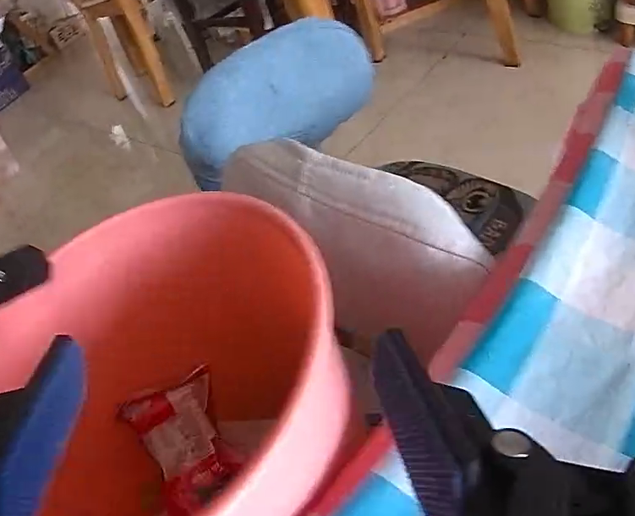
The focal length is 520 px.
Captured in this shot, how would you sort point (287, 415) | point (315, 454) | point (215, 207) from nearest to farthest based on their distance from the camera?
point (287, 415) < point (315, 454) < point (215, 207)

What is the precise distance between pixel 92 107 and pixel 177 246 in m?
1.96

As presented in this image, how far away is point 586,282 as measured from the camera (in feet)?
0.77

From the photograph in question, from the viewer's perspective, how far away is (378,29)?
4.648 feet

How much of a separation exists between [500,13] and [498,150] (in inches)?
15.72

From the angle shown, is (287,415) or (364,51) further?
(364,51)

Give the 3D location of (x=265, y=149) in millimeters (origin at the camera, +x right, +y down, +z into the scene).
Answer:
(-38, -79, 372)

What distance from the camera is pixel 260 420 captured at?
38.6 centimetres

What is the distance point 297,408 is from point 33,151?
6.730ft

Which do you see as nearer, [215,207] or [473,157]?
[215,207]

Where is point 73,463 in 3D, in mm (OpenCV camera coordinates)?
(-159, 145, 307)

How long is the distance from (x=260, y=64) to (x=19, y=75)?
268.3 cm

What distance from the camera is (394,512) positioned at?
0.18 metres

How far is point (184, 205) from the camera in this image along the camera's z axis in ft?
0.92

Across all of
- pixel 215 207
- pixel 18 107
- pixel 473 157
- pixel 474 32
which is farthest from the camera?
pixel 18 107

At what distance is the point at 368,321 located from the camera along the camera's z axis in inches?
13.15

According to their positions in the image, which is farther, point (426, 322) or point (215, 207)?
point (426, 322)

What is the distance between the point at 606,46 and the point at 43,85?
2703mm

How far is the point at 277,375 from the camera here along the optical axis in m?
0.36

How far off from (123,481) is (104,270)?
0.17 meters

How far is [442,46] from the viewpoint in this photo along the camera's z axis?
55.84 inches

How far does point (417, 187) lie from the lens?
296mm

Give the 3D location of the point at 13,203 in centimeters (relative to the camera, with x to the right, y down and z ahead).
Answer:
(-103.7, -17.4, 155.6)
